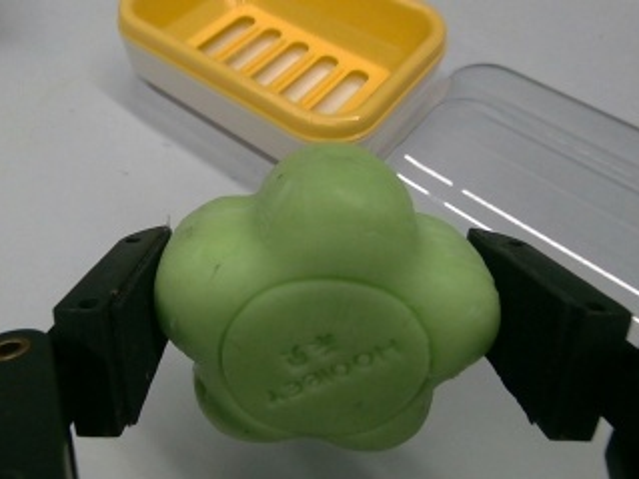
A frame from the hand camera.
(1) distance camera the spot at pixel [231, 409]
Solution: 8 centimeters
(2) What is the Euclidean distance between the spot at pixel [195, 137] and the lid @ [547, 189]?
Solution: 15 centimeters
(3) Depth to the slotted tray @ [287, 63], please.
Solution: 21 centimeters
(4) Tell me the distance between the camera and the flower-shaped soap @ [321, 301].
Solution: 7 centimeters
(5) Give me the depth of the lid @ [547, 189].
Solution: 19 centimeters
